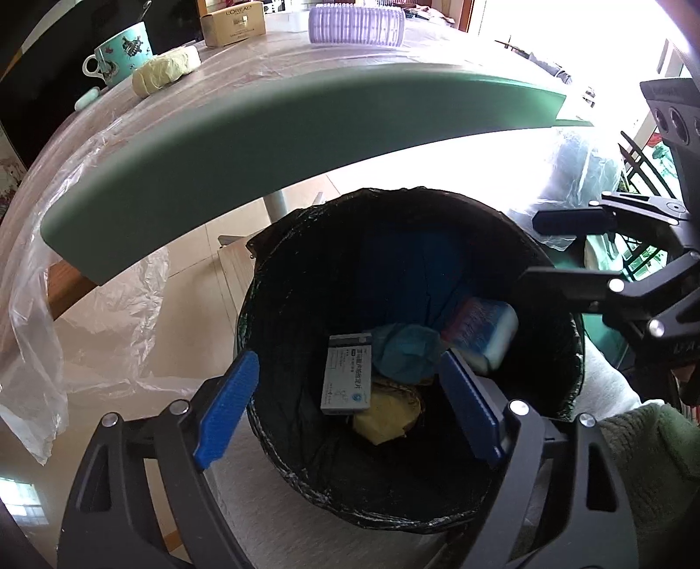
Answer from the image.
Which object, the bin located at <411, 342> or the spot at <224, 222>, has more distance to the camera?
the spot at <224, 222>
Not the pixel distance, the real one: how far is the bin located at <411, 342> from the spot at <428, 188>?
approx. 15.4cm
distance from the spot at <343, 206> to the spot at <301, 75>?
approx. 12.5cm
Estimate how far from the lens the spot at <385, 221> is.
approx. 20.3cm
How far away does the spot at <301, 75> sit from the point where this was shot?
approx. 6.3cm
Need the closer of the spot at <428, 188> and the spot at <191, 197> to the camera.
the spot at <191, 197>
I need the actual distance from the spot at <385, 221> to the spot at <156, 144>, not the on-screen one.
approx. 17.2cm
How far back from the lens is the spot at <156, 144>?
approx. 5.1cm
